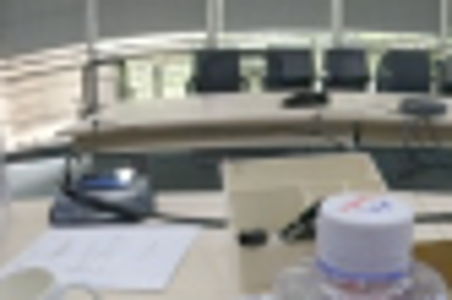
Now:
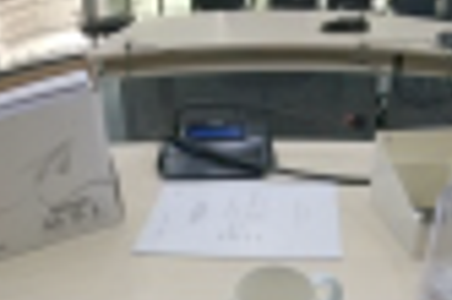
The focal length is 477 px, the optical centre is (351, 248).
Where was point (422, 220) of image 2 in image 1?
[240, 247]
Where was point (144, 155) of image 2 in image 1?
[43, 206]
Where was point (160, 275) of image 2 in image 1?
hidden
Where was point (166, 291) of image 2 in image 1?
out of view
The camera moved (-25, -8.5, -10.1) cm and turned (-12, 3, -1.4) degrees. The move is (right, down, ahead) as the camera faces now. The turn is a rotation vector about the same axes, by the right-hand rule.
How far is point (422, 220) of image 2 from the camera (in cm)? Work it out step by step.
In image 1: (240, 247)
Lens distortion: small
With the camera's turn undone = (240, 247) rotated by (12, -3, 1.4) degrees = (212, 142)
Parallax in x = 212 - 422 = -210 px
Pixels from centre = 212 - 351 = -139 px
Depth = (focal length * move right - pixels from centre * move ahead) / parallax = (477 * (-25) - (-139) * (-10.1)) / (-210) = (-11925 - 1403.9) / (-210) = -13328.9 / (-210) = 63.5 cm
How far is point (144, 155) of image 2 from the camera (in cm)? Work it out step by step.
In image 1: (43, 206)
Lens distortion: too large to triangulate
Depth ≈ 85.8 cm
